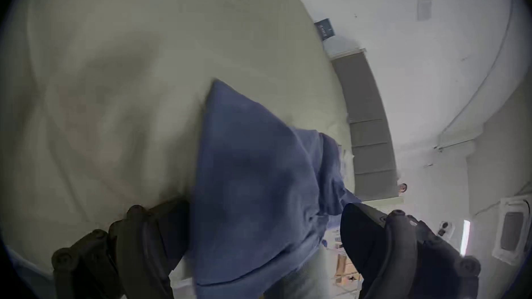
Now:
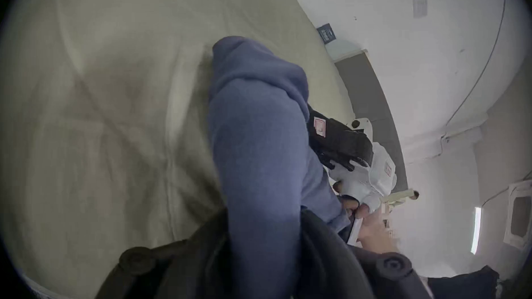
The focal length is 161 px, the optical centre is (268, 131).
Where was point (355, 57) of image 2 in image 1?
[353, 56]
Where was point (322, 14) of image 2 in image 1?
[322, 9]
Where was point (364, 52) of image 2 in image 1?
[362, 51]
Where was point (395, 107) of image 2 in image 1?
[390, 113]
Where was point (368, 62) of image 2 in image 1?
[366, 62]
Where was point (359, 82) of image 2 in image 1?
[355, 81]
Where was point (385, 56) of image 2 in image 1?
[384, 58]
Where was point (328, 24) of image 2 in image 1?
[327, 20]
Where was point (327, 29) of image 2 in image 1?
[325, 24]
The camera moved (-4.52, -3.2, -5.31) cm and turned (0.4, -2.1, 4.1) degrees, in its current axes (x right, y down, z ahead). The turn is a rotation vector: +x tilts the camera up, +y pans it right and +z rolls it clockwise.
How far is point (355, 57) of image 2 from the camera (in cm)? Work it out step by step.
Same point in image 1: (353, 56)
Lens distortion: too large to triangulate
Depth ≈ 115.9 cm
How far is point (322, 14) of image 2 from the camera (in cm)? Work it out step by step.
Same point in image 1: (322, 9)
Lens distortion: too large to triangulate
Depth ≈ 92.2 cm
